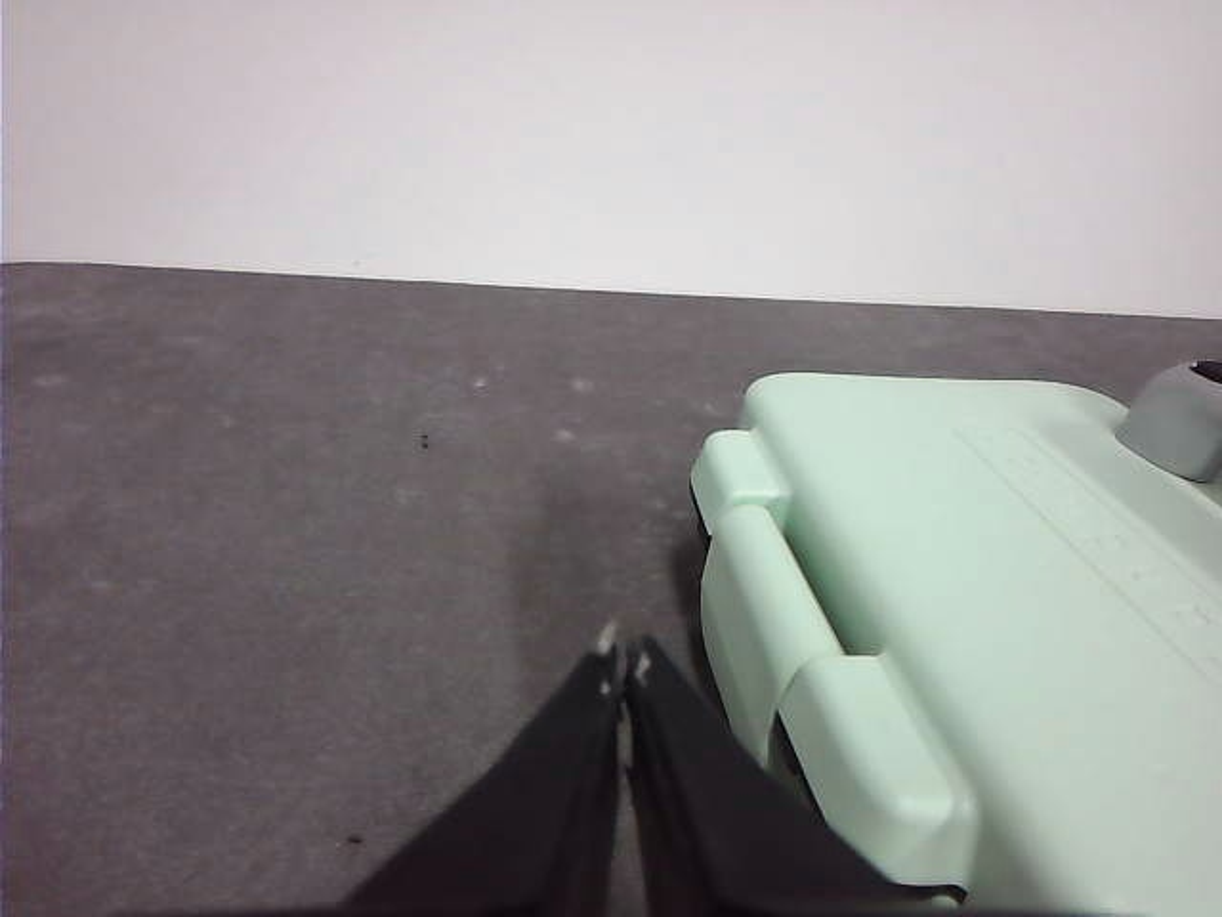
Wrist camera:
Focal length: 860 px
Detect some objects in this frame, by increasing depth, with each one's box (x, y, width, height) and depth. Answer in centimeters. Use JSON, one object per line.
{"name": "pale green plastic case", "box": [691, 374, 531, 543], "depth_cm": 21.8}
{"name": "gray rounded object", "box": [1117, 359, 105, 124], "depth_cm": 30.2}

